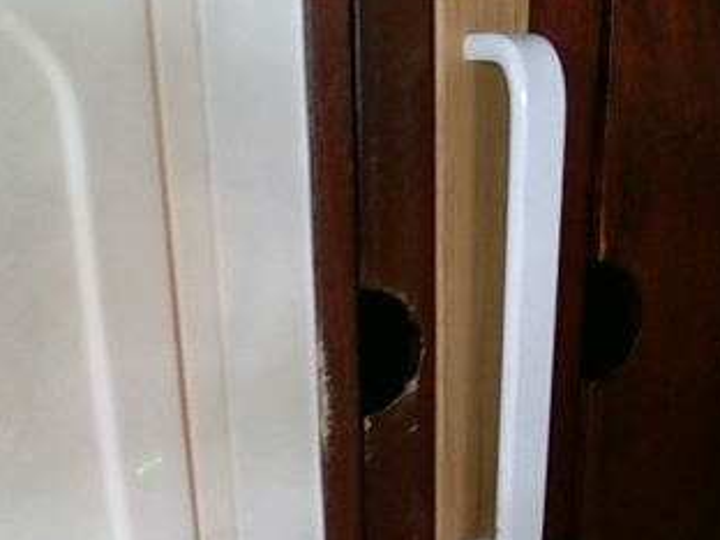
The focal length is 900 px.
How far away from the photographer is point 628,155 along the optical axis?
0.956 ft

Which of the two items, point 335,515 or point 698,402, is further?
point 698,402

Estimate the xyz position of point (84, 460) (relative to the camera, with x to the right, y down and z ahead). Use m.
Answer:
(-0.079, 0.054, 0.248)

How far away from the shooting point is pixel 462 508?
0.295 meters

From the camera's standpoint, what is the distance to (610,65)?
282 millimetres

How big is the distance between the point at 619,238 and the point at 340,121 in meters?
0.104

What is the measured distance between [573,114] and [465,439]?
10.7 centimetres

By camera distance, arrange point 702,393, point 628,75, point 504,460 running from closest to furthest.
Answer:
point 504,460 → point 628,75 → point 702,393

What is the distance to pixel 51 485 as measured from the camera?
246 mm

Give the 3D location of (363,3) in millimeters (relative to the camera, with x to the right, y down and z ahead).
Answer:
(1, -70, 251)

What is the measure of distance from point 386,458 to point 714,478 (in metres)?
0.139

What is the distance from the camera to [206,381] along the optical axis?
257 millimetres

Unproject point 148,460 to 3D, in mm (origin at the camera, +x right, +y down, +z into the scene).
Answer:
(-62, 56, 255)

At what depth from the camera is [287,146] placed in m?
0.252

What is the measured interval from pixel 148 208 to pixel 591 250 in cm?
14.2

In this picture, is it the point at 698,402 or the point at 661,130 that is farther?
the point at 698,402

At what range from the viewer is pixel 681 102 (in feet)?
0.967

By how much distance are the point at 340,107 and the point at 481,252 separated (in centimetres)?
6.1

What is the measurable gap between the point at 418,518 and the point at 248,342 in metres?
0.089

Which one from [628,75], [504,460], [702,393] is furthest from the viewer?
[702,393]

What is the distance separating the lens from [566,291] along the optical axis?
0.294 m

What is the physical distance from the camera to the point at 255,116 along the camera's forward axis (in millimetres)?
247

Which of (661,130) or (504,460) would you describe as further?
(661,130)
